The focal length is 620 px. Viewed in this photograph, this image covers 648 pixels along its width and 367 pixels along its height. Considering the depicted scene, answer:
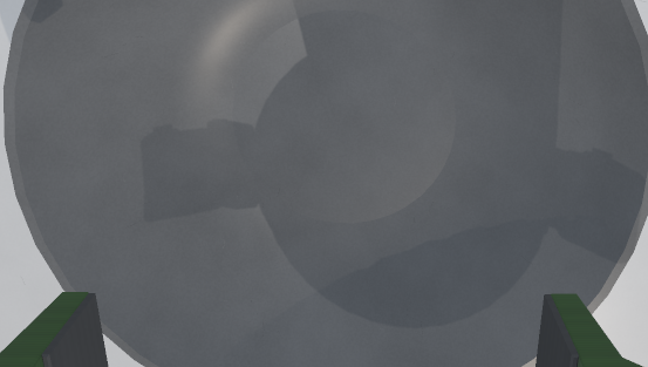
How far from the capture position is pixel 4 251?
26.3 centimetres

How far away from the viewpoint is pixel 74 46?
0.187 meters

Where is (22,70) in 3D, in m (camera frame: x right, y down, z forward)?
(-0.082, -0.031, 0.177)

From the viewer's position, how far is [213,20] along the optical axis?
0.684ft

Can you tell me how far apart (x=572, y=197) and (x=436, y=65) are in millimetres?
64

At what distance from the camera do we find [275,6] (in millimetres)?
209

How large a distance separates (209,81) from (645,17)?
0.504 ft

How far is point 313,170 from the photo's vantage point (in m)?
0.233

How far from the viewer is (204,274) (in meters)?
0.232

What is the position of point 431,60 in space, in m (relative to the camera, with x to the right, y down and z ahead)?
(0.038, -0.043, 0.212)

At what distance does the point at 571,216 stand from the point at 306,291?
101 millimetres

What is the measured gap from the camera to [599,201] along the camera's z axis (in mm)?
190

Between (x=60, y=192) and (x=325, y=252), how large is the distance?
95 mm

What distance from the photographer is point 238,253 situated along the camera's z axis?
0.238m

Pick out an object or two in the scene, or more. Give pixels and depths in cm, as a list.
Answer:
- bowl (332, 131): 22.6 cm
